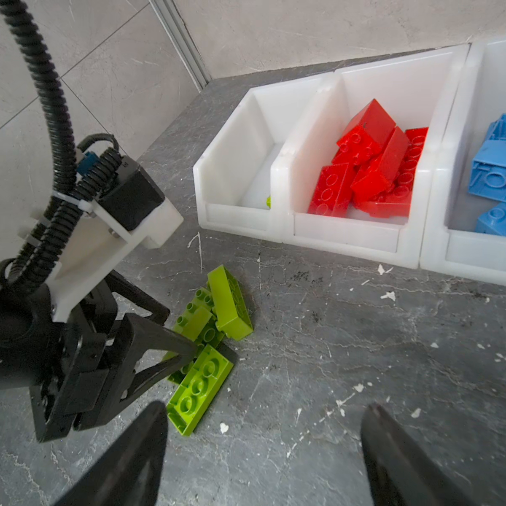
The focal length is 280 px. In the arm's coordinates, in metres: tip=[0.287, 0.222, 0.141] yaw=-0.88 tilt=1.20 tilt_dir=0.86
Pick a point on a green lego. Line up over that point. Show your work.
Green lego: at (194, 396)
Spot straight below the gripper: (341, 459)
Error right in the picture ~ -0.117 m
Error up in the picture ~ 0.048 m
Picture right, in the arm's axes = (cos(yaw), sin(yaw)) = (cos(-0.88), sin(-0.88)) = (0.637, -0.771)
Picture up, in the arm's axes = (-sin(yaw), cos(yaw)) = (0.771, 0.637)
Move = error right * picture right + error up * picture up = -0.117 * (0.637, -0.771) + 0.048 * (0.771, 0.637) = (-0.038, 0.121) m
New position = tip + move = (0.287, 0.222) + (-0.038, 0.121) = (0.249, 0.343) m
Length of the move = sqrt((-0.038)**2 + 0.121**2) = 0.127 m
Already lined up (within 0.02 m)? 0.127 >= 0.02, so no
